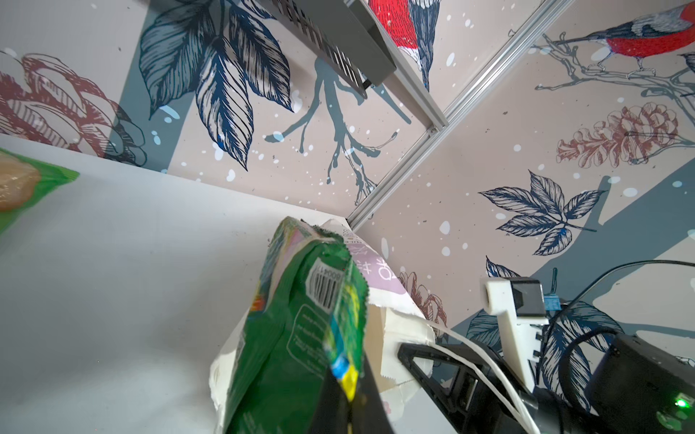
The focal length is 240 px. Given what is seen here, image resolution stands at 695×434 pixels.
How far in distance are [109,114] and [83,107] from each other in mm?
27

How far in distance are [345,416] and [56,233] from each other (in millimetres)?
410

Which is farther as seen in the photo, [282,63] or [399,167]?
[399,167]

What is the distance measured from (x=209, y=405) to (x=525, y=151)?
2.429 feet

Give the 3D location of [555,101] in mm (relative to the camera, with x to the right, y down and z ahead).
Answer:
(480, -236, 558)

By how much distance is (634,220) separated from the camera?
0.45 meters

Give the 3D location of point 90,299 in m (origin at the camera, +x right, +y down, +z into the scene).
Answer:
(-0.283, 0.091, 0.270)

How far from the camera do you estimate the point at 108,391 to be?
0.773 feet

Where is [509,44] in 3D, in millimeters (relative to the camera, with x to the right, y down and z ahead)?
(418, -399, 623)

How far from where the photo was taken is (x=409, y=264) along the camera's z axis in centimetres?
73.4

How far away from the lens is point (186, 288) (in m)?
0.34

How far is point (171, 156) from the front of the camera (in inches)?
17.92

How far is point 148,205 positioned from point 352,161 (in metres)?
0.47

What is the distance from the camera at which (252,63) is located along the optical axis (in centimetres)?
42.1

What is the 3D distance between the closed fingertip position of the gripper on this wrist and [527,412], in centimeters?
19.2

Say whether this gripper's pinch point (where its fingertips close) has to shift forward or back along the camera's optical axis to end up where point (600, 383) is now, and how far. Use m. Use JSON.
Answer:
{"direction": "forward", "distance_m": 0.105}

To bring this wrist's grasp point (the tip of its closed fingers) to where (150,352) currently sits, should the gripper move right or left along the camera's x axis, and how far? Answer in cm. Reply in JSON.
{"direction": "left", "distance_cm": 21.9}

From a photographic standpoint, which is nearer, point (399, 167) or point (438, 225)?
point (438, 225)

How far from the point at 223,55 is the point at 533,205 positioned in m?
0.68

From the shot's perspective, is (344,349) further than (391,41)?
No

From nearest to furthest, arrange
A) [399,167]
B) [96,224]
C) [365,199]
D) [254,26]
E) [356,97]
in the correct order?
[96,224], [254,26], [356,97], [399,167], [365,199]

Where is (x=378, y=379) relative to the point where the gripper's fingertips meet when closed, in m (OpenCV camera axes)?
(0.036, 0.117, 0.166)

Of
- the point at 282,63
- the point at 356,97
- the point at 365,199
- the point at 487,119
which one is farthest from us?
the point at 365,199

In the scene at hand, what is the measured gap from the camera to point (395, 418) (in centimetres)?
24.7

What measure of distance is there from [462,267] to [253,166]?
0.57 meters

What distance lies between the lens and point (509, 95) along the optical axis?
625 mm

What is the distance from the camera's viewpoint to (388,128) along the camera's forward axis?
0.67m
